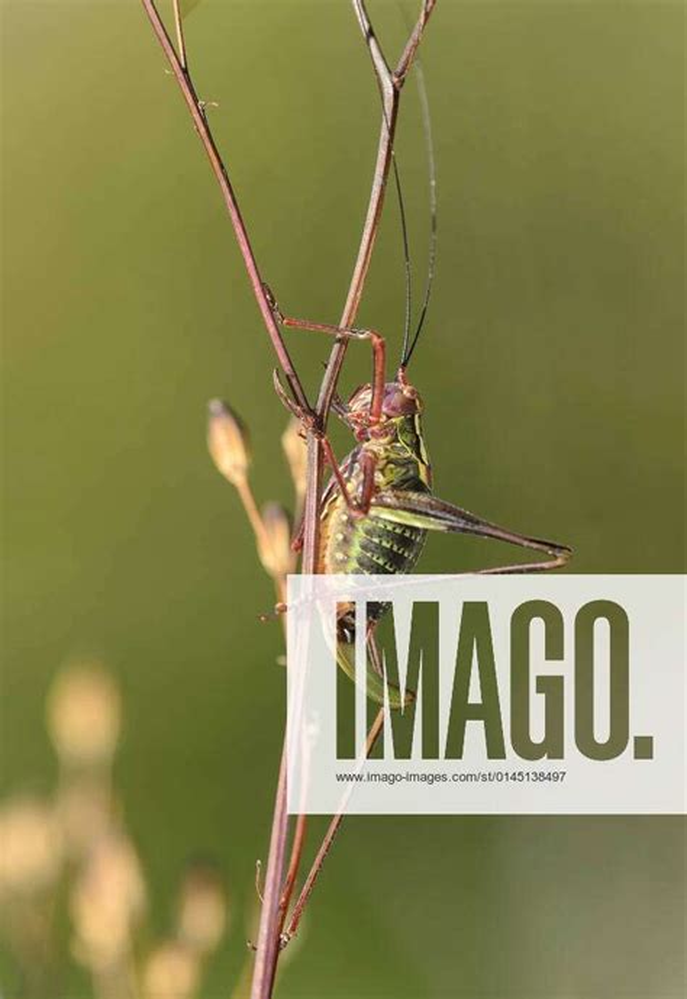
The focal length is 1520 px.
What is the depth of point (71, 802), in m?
0.123
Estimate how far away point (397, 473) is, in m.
0.134
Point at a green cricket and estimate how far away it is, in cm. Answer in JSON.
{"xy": [390, 498], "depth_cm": 13.0}
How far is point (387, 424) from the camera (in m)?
0.136
